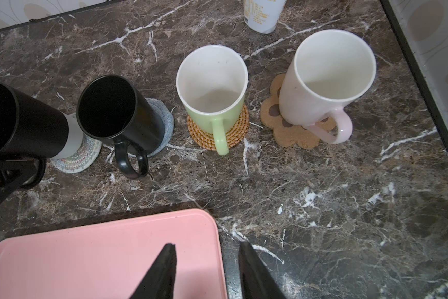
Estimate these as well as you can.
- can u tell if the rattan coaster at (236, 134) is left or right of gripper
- Confirmed: right.
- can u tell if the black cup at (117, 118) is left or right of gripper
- Confirmed: left.
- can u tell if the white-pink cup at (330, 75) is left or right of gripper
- Confirmed: right.
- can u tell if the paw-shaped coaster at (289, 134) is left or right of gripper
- Confirmed: right.
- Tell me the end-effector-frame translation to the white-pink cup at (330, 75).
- You'd move 16.3 centimeters right, 7.2 centimeters up and 18.9 centimeters forward.
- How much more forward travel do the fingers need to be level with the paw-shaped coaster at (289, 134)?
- It's 20.0 centimeters.
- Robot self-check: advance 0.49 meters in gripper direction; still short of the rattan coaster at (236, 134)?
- No
